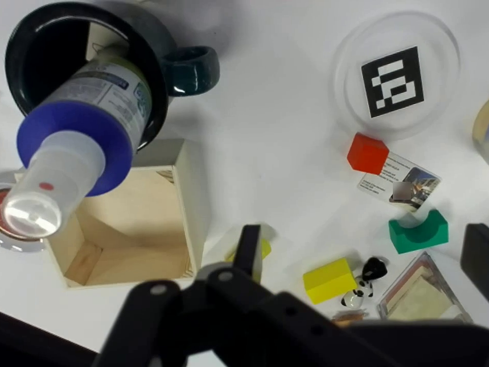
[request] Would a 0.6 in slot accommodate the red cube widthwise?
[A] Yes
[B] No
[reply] [B]
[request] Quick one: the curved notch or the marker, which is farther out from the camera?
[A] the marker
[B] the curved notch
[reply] [B]
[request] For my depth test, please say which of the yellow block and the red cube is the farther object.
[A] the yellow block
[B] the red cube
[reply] [A]
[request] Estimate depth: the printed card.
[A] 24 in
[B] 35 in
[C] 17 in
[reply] [C]
